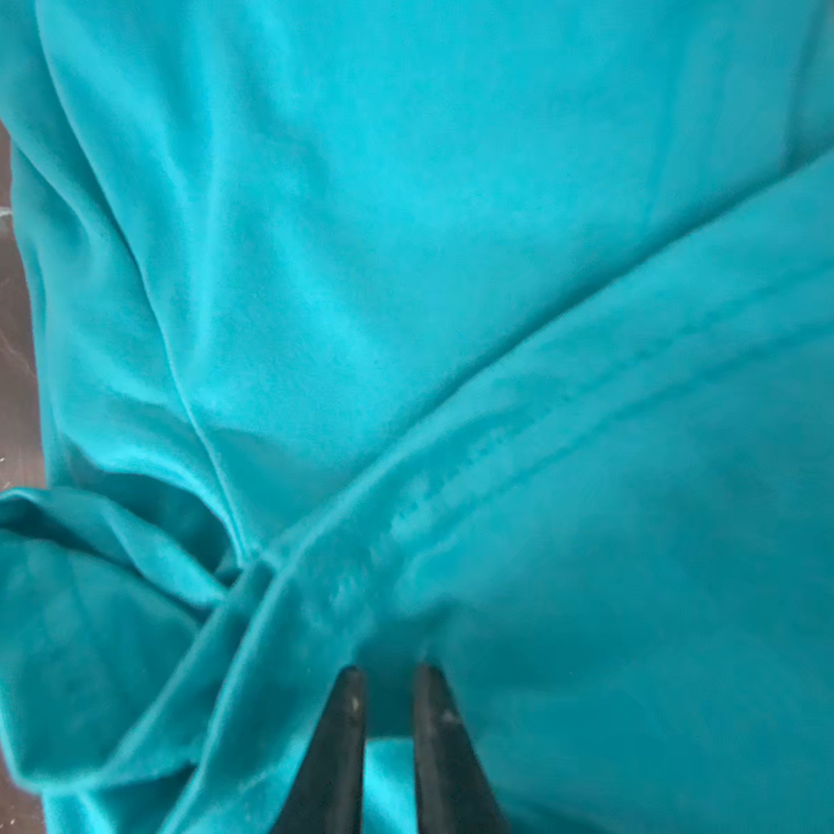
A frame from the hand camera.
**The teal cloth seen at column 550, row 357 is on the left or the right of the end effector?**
Right

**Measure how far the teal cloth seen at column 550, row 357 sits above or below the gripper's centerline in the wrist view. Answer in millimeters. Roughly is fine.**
Up by 59 mm

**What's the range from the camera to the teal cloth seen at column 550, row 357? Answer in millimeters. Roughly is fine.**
83 mm

